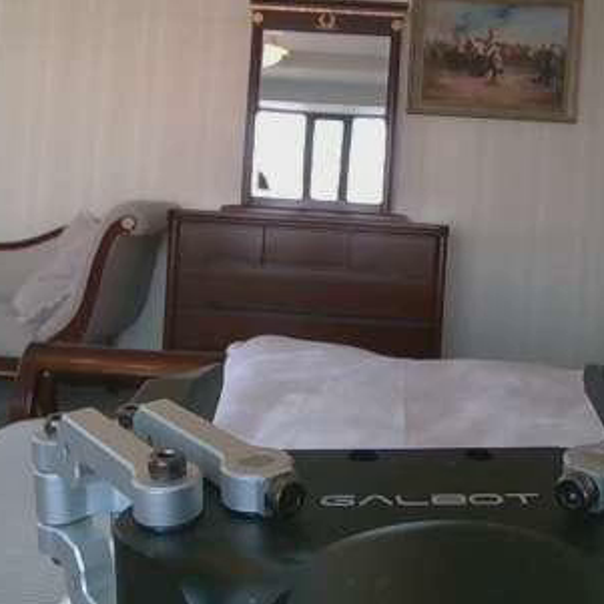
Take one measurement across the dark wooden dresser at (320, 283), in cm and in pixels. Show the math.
True size: about 109.8 cm
Edge pixels: (166, 278), (441, 287)
Size in pixels = sqrt((441 - 166)^2 + (287 - 278)^2) = 275 px
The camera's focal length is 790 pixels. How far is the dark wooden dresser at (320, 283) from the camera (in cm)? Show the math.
Depth = focal length * true size / size in pixels = 790 * 109.8 / 275 = 315.4 cm
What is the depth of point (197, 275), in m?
3.160
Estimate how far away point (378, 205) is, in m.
3.578
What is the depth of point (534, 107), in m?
3.615
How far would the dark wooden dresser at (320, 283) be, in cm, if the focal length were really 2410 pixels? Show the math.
Depth = focal length * true size / size in pixels = 2410 * 109.8 / 275 = 962.2 cm
